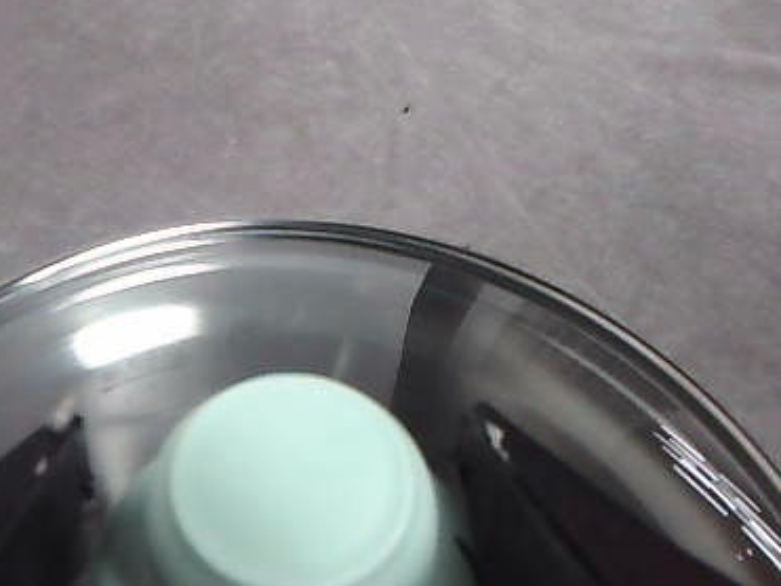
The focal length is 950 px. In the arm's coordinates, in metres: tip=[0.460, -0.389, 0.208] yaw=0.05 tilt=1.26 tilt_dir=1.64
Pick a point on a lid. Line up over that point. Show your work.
Lid: pixel (5, 376)
Where the gripper would land: (282, 439)
Gap right in the image: about -0.050 m
Gap up in the image: about 0.036 m
Image right, in the arm's axes = (cos(yaw), sin(yaw)) = (cos(0.05), sin(0.05)) = (0.999, 0.050)
Image up, in the arm's axes = (-sin(yaw), cos(yaw)) = (-0.050, 0.999)
Move = gap right * image right + gap up * image up = -0.050 * (0.999, 0.050) + 0.036 * (-0.050, 0.999) = (-0.052, 0.033) m
New position = tip + move = (0.460, -0.389) + (-0.052, 0.033) = (0.408, -0.356) m
Length of the move = sqrt((-0.052)^2 + 0.033^2) = 0.062 m
Lined up before moving (within 0.02 m)? 0.062 >= 0.02, so no
